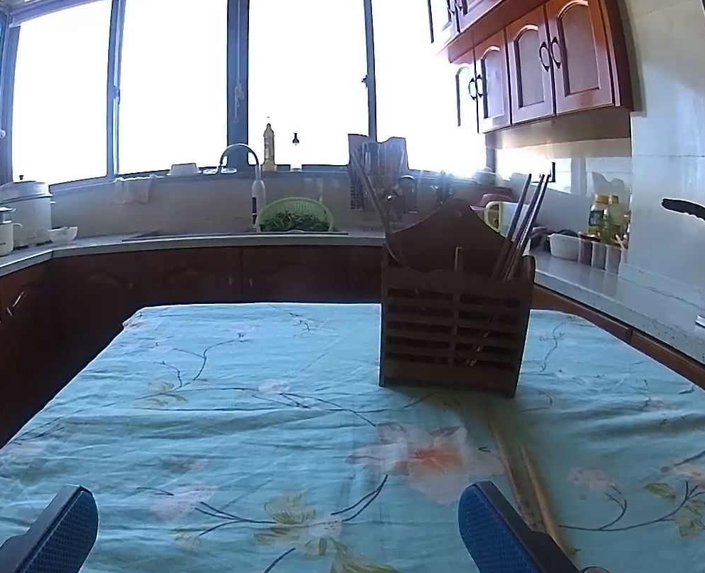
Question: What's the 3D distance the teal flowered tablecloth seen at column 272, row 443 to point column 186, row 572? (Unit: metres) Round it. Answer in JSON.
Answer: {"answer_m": 0.15}

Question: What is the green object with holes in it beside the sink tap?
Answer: It is a plastic basket or colander with leafy greens in it.

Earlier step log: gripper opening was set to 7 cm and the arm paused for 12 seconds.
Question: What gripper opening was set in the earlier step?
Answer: The gripper opening was set to 7 cm.

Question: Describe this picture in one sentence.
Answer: A gripper faces a cloth-covered table in a bright kitchen, with a slatted wooden holder and some chopsticks on the table.

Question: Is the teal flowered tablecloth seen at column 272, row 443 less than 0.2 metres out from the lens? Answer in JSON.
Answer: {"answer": false}

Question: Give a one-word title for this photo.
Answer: Kitchen

